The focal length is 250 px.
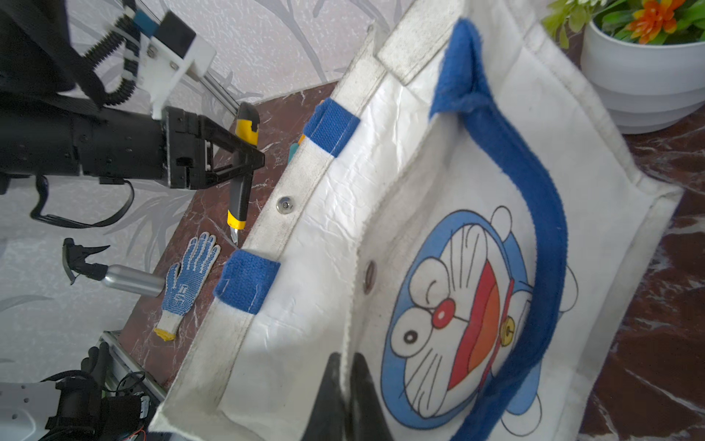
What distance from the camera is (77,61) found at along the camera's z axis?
0.173 metres

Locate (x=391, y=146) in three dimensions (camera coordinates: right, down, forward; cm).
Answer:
(3.7, -5.6, 19.5)

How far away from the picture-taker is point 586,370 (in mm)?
212

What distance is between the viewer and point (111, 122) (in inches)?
7.98

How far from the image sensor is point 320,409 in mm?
67

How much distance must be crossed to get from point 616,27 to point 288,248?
352mm

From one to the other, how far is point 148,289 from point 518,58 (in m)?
0.754

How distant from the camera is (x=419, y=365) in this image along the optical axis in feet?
0.412

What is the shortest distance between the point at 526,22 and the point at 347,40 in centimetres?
52.1

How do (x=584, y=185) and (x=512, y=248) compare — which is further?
(x=584, y=185)

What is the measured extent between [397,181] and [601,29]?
0.311m

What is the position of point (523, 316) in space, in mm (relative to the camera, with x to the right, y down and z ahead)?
(120, 59, 165)

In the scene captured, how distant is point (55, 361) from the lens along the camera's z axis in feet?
1.932

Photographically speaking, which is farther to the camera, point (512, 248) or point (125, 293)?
point (125, 293)

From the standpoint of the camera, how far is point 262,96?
0.804 meters

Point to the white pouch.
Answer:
[420,183]

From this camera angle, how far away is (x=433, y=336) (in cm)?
12.9

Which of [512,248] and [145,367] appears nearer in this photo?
[512,248]
